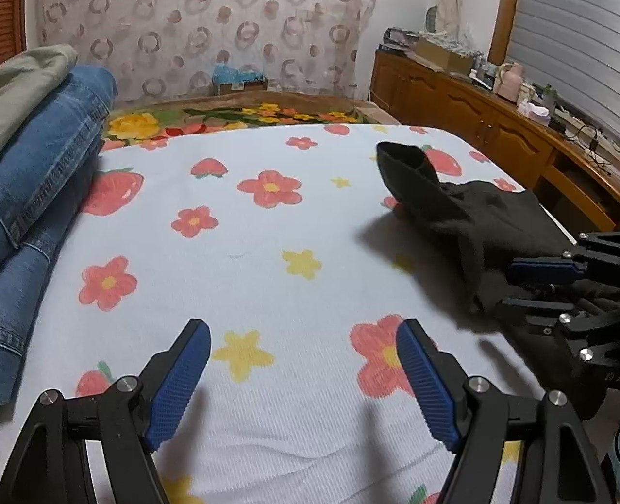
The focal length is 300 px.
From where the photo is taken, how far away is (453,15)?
1295 millimetres

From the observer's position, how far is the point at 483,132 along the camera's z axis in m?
1.170

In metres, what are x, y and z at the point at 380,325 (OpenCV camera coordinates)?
(0.039, 0.041, 0.161)

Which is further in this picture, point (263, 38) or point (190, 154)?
point (263, 38)

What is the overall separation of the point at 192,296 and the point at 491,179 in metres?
0.355

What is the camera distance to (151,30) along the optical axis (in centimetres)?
116.6

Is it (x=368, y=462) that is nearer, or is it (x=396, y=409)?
(x=368, y=462)

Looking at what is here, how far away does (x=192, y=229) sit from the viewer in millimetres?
194

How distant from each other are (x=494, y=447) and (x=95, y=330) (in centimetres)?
17.9

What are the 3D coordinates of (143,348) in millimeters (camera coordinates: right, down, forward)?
(-84, 49, 129)

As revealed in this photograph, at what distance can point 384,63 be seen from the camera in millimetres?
1666

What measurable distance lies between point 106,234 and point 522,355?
0.298 meters

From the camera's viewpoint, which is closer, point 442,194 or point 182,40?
point 442,194

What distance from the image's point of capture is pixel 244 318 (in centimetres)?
15.3

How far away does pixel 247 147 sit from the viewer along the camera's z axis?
285mm

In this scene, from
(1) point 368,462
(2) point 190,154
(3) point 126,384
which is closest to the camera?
(3) point 126,384

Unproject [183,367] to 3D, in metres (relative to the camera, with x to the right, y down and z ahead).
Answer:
(-0.040, 0.037, 0.085)

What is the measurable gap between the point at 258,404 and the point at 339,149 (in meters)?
0.263

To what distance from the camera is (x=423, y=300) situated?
0.581 feet

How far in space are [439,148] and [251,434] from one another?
1.252ft

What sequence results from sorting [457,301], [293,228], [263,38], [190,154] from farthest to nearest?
[263,38], [190,154], [293,228], [457,301]

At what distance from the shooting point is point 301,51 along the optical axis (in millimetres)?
1565

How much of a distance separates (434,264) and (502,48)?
190.4cm
